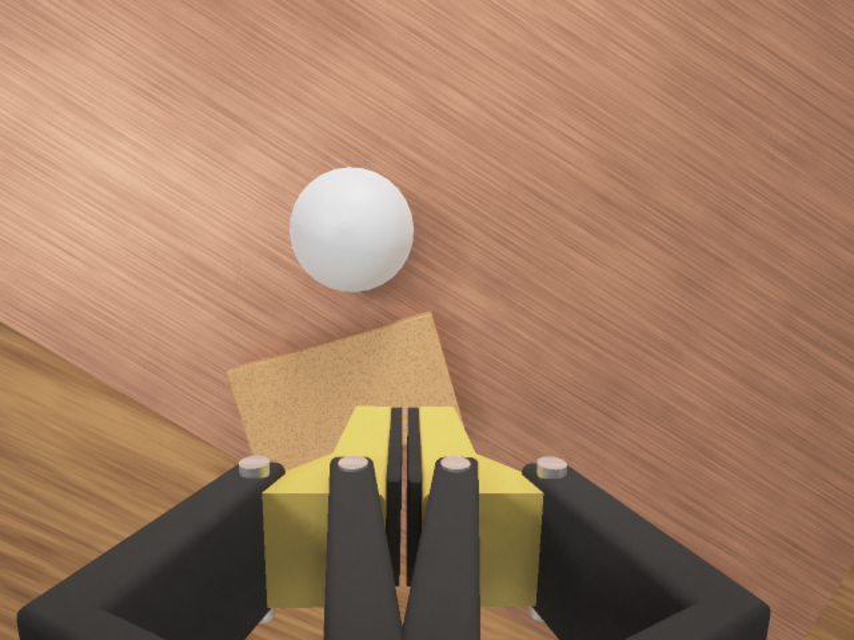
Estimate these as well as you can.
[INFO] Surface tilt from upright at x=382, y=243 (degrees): 53
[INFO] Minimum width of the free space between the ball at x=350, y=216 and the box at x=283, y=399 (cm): 1.9
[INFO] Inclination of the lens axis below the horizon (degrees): 86
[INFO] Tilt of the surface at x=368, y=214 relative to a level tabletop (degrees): 23
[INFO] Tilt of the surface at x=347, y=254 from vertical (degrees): 65
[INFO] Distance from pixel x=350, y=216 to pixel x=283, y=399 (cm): 9.8
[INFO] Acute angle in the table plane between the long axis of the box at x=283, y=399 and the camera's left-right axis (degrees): 16
